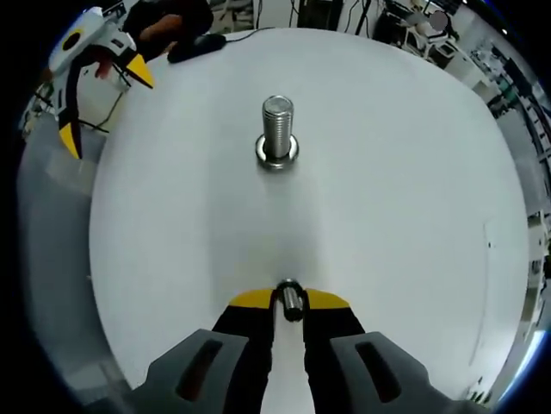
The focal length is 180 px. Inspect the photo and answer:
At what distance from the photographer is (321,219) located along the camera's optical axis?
0.483 feet

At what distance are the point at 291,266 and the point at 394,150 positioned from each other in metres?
0.162

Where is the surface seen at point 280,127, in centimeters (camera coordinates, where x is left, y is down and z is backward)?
(0.1, -5.1, -10.4)

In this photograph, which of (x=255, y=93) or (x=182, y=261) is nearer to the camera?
(x=182, y=261)

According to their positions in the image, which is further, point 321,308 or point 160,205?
point 160,205

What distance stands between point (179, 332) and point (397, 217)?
23.1 cm

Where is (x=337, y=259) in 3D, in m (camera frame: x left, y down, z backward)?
(-0.044, 0.039, -0.140)

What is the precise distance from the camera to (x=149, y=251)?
13.7 centimetres

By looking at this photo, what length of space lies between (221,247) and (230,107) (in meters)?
0.148

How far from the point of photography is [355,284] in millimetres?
135

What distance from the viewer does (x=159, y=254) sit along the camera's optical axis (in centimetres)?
13.7

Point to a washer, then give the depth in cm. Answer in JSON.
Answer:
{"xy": [276, 153], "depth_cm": 13.6}

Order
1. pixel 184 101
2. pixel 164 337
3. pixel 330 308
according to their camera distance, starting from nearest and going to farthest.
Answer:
pixel 330 308 < pixel 164 337 < pixel 184 101

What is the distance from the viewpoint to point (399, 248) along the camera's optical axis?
0.467 ft

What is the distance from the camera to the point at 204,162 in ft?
0.516

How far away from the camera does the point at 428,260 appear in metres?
0.139

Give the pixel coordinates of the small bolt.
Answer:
[290, 300]

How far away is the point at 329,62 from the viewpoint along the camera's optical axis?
20.0 centimetres

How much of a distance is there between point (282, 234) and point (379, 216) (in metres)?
0.088
